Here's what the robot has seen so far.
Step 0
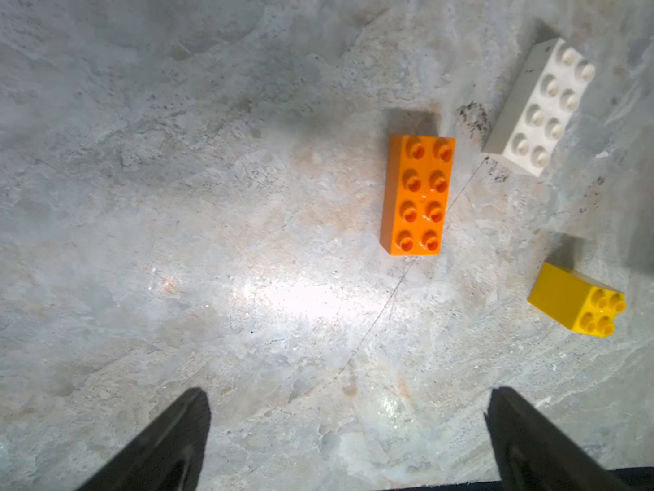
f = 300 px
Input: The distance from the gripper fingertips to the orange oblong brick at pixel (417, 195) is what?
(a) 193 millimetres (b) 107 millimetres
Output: b
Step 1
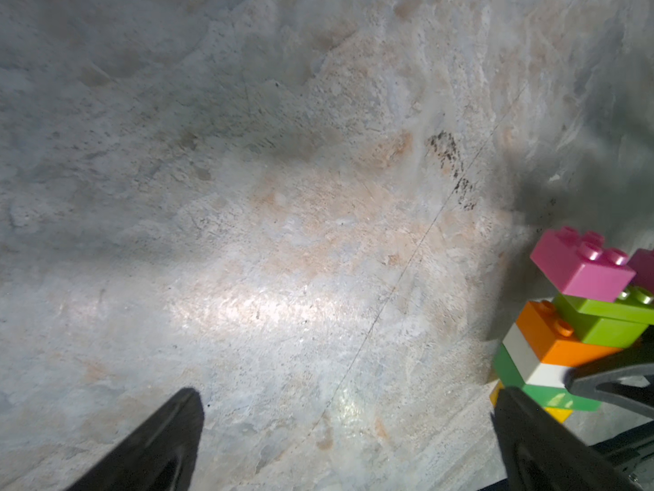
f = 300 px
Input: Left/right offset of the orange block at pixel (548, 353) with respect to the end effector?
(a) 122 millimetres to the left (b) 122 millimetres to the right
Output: b
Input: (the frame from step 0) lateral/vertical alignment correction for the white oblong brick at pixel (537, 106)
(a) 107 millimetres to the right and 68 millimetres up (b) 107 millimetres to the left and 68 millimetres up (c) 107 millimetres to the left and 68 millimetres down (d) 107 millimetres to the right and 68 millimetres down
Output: a
